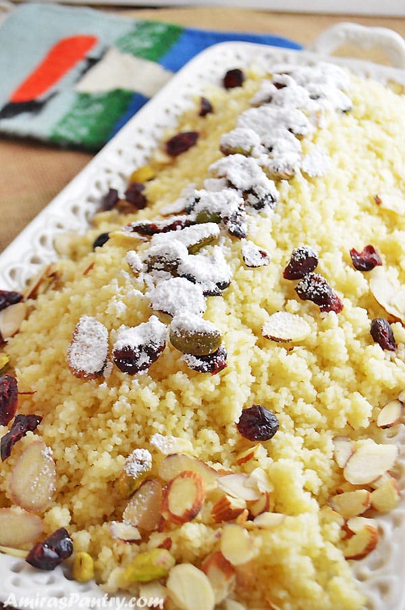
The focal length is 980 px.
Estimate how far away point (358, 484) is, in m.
0.248
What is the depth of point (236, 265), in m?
0.274
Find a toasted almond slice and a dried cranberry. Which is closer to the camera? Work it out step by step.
Toasted almond slice: pixel (34, 477), depth ≈ 24.9 cm
Dried cranberry: pixel (160, 225), depth ≈ 28.7 cm
Depths: 24.9 < 28.7
Answer: toasted almond slice
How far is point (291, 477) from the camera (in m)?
0.243
